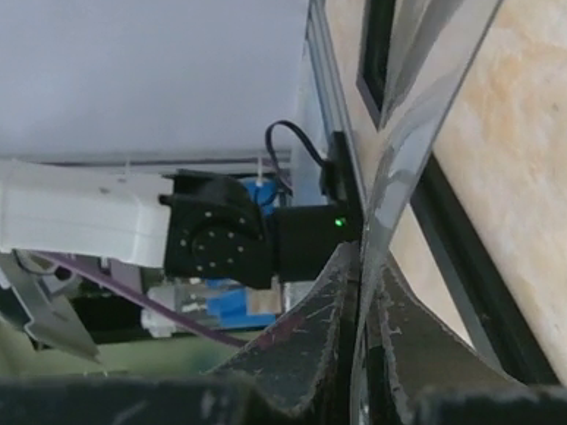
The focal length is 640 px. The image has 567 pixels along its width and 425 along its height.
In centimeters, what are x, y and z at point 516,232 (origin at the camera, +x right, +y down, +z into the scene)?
(9.3, 0.8, 24.3)

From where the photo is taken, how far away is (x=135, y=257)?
48.6 cm

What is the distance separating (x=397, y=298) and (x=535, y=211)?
14.4 centimetres

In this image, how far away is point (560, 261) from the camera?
21.2 cm

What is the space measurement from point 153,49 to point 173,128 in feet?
0.416

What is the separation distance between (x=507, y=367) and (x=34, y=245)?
0.354 metres

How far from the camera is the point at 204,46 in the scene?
73.8cm

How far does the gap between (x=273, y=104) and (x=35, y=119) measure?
0.283 m

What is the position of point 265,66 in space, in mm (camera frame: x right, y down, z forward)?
(-19, -177, 769)

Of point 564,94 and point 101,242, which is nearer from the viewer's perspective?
point 564,94

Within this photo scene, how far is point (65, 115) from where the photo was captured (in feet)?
2.634

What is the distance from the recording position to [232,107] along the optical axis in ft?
2.680

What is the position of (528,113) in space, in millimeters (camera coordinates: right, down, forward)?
(92, -37, 227)

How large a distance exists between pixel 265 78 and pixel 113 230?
36.6 cm

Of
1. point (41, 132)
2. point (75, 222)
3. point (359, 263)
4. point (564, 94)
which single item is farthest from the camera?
point (41, 132)

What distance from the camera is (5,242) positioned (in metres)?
0.474

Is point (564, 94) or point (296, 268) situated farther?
point (296, 268)

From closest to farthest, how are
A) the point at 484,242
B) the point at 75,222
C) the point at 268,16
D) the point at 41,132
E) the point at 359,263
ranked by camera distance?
the point at 359,263 → the point at 484,242 → the point at 75,222 → the point at 268,16 → the point at 41,132

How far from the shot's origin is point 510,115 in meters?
0.242

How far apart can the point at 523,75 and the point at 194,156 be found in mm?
686

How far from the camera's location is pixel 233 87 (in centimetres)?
79.0

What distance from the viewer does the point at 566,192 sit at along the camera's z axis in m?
0.204

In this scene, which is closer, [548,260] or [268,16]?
[548,260]
